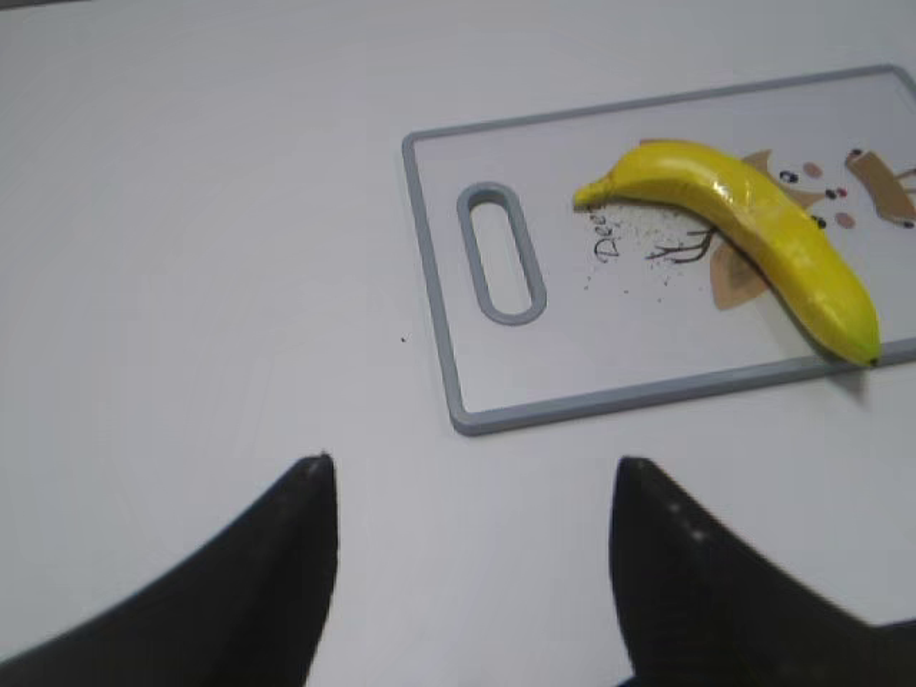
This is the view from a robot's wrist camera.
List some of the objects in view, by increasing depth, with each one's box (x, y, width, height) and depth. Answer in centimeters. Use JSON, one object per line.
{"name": "yellow banana", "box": [574, 140, 306, 226], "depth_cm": 36.9}
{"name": "white cutting board", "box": [404, 67, 512, 367], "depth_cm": 39.6}

